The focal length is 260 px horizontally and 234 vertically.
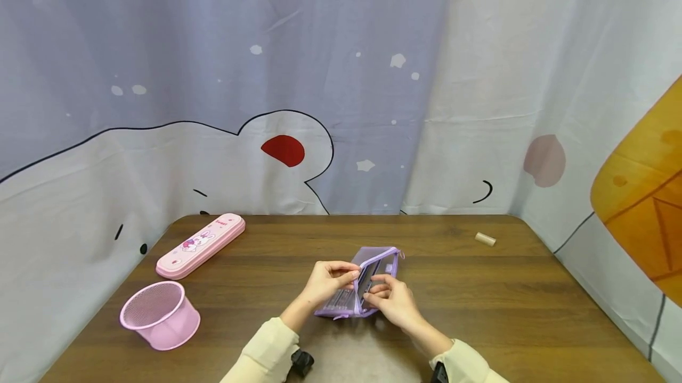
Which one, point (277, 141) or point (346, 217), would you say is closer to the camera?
point (277, 141)

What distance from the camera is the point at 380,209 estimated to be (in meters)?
0.78

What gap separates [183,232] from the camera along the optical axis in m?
0.72

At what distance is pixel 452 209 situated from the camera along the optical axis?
76.8cm

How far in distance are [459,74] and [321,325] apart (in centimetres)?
62.0

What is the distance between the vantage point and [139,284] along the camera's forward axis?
59.3cm

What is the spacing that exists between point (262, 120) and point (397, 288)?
483mm

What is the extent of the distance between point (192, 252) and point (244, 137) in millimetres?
320

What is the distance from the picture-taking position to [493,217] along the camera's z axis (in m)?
0.77

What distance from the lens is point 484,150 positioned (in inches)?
25.85

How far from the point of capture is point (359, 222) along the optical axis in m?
0.78

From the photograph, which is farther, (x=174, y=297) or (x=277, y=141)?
(x=277, y=141)

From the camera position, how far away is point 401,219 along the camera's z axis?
78.4cm

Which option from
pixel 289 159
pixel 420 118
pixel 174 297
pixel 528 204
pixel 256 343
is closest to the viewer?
pixel 256 343

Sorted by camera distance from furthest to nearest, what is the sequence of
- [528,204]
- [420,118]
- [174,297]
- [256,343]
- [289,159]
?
[528,204] > [289,159] > [420,118] > [174,297] > [256,343]

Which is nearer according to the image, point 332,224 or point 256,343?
point 256,343

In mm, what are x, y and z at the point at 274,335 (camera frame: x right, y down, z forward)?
(-102, 227, 375)

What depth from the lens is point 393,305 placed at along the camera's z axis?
0.42 meters

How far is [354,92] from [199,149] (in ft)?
1.34

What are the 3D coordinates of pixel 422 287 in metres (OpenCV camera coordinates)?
(0.170, 0.230, 0.570)

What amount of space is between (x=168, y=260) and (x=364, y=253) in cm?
43.9

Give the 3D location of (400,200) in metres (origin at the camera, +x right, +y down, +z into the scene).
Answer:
(0.161, 0.025, 0.759)

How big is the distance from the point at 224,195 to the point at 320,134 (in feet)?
1.13
